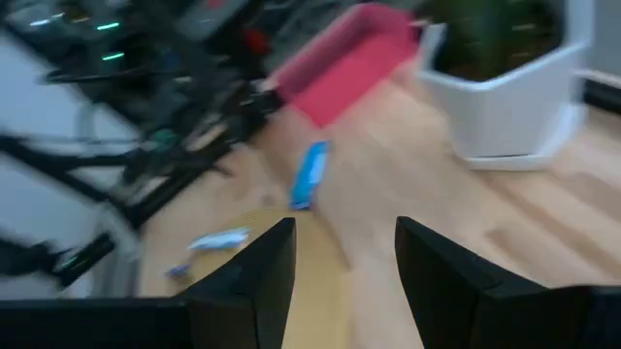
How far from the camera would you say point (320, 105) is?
24.38 inches

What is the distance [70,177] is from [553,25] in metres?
0.823

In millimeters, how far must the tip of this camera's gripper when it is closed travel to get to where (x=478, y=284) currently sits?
53

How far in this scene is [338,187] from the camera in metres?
0.484

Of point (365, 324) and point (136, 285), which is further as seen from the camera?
point (136, 285)

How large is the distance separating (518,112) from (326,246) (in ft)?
0.892

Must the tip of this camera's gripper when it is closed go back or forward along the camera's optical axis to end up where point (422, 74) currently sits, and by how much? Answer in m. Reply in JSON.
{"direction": "forward", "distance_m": 0.199}

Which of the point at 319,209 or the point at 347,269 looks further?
the point at 319,209

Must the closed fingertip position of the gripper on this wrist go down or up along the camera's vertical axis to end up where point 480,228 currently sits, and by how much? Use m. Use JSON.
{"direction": "down", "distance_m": 0.040}

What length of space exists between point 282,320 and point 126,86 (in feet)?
1.397

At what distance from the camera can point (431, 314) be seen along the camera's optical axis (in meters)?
0.077

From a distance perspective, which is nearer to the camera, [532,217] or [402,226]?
[402,226]

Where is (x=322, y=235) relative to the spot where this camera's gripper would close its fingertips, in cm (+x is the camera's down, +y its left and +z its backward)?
(6.9, 0.1, -33.5)

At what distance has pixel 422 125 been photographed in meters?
0.463

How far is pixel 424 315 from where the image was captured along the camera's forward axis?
0.266 ft

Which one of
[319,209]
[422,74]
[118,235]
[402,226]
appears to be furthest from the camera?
[118,235]

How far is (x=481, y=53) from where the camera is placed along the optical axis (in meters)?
0.272

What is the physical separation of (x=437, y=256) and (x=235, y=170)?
64.3 centimetres

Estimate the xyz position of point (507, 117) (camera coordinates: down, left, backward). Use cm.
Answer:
(-5.0, -17.3, -28.2)

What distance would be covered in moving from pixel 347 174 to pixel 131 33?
1.196 feet

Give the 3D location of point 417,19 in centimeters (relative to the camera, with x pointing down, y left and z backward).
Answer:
(-27.8, -18.4, -56.5)

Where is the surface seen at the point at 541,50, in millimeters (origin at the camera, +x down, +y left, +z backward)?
(-102, -188, -259)

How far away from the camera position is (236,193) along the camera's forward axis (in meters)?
0.629

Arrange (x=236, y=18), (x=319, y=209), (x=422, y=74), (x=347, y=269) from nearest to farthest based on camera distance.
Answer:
(x=422, y=74) < (x=347, y=269) < (x=319, y=209) < (x=236, y=18)

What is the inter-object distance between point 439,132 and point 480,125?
14.1cm

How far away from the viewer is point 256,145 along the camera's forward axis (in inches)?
27.38

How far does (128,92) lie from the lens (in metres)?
0.409
